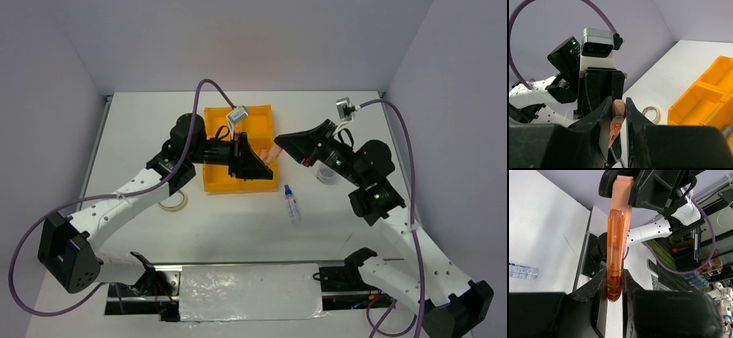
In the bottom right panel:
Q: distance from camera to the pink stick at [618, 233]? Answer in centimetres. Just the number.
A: 9.5
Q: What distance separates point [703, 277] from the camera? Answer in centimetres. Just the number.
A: 405.1
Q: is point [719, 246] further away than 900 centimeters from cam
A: no
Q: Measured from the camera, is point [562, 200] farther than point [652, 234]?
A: yes
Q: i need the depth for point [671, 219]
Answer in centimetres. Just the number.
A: 47.7
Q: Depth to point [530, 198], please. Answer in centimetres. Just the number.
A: 46.1
